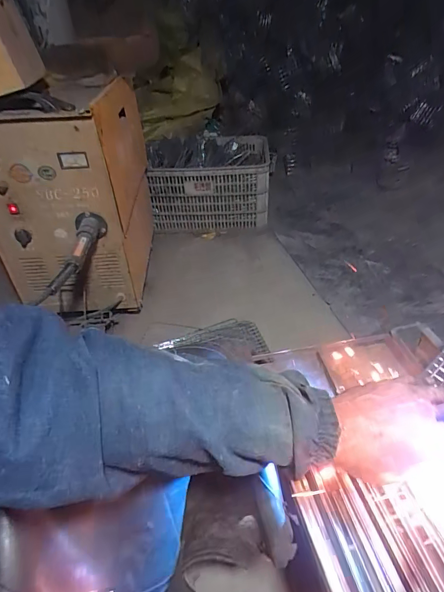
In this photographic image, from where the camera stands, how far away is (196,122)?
2.139 m

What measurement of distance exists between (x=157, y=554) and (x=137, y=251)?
980 millimetres

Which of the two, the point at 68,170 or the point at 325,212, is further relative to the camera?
the point at 325,212

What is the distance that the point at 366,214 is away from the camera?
191.2 cm

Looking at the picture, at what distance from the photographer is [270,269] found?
1.578 m

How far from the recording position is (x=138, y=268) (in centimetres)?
125.4

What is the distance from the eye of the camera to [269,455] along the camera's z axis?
306 millimetres

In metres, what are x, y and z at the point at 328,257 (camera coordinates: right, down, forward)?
(0.449, -0.163, 1.551)

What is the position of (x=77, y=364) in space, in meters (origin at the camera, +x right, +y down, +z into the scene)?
(-0.106, 0.050, 0.272)

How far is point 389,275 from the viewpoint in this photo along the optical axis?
1.430 meters

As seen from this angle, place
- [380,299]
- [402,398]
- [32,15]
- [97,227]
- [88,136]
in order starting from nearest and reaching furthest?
[402,398] < [88,136] < [97,227] < [380,299] < [32,15]

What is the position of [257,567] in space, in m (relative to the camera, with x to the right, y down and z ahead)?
(0.069, 0.523, 0.725)

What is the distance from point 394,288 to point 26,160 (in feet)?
4.121

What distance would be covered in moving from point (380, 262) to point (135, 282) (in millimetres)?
982

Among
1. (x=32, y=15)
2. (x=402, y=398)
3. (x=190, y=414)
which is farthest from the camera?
(x=32, y=15)

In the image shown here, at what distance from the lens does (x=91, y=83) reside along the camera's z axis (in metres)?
1.146

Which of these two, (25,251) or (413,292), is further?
(413,292)

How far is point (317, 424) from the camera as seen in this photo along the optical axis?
11.82 inches

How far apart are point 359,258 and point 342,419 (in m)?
1.306

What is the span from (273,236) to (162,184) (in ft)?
1.813

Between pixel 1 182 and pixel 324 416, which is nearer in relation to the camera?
pixel 324 416

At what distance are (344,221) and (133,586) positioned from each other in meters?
1.708

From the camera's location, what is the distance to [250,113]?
257.5 centimetres
